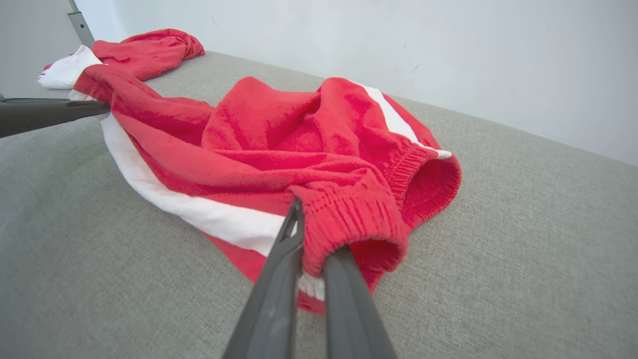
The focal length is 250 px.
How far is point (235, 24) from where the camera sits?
660 millimetres

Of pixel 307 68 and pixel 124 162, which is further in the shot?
pixel 307 68

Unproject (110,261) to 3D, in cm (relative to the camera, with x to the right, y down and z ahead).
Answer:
(-14.8, 4.4, 16.8)

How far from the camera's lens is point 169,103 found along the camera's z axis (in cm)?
21.9

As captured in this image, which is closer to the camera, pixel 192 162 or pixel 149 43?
pixel 192 162

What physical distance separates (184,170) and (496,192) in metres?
0.25

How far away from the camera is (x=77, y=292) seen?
0.16 meters

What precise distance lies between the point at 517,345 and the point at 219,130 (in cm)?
23.1

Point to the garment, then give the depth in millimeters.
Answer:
[349, 120], 207 millimeters

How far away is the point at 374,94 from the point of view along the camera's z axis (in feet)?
0.76

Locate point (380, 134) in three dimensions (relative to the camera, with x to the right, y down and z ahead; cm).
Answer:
(4.6, -4.9, 18.7)

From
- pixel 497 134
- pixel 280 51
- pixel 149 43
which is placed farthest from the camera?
pixel 280 51

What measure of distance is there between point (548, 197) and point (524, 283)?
108 mm

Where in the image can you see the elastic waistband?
[349,219]

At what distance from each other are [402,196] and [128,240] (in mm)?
201

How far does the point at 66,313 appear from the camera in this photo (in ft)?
0.49

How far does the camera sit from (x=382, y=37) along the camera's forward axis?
0.50 meters

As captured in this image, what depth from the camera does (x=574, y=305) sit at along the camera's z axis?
146mm

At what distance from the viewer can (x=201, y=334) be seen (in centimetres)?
13.8
